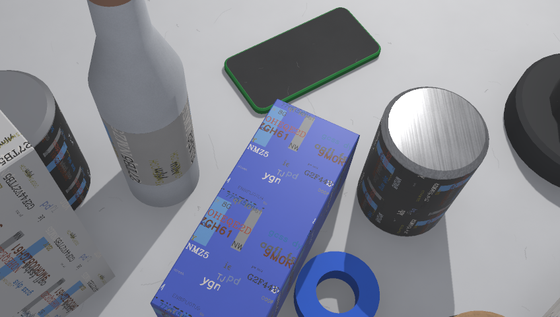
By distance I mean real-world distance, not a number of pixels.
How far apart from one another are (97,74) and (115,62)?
0.067ft

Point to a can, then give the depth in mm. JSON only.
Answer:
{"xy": [420, 160], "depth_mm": 383}

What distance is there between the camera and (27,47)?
55.0cm

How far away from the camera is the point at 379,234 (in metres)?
0.475

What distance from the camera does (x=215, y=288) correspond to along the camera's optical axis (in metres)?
0.374

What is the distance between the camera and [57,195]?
317 mm

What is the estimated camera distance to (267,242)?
39.1cm

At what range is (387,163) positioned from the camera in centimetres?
40.1

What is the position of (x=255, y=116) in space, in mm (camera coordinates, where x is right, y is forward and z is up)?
(-22, 525, 38)

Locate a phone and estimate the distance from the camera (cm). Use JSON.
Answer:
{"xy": [301, 59], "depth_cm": 54.8}

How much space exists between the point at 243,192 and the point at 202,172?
96 millimetres

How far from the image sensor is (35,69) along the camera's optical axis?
1.765ft

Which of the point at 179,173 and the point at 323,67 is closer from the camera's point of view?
the point at 179,173

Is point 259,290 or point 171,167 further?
point 171,167

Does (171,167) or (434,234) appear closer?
(171,167)

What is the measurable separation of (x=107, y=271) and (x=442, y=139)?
0.844 feet

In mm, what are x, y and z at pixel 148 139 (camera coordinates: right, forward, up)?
(-86, 385, 12)

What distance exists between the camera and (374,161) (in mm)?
423

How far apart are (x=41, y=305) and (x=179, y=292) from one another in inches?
3.88
